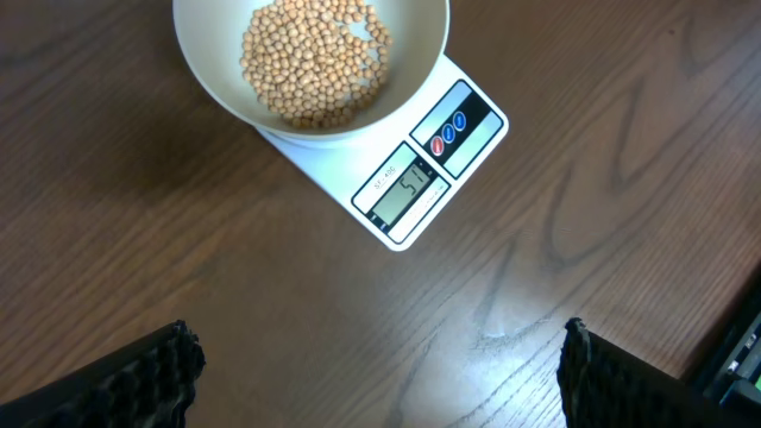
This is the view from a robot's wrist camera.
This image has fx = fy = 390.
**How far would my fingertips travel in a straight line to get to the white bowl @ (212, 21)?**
25.2 cm

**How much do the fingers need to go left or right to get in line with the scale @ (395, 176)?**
right by 1.0 cm

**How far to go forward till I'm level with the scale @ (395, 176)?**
22.5 cm

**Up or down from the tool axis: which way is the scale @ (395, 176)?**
down

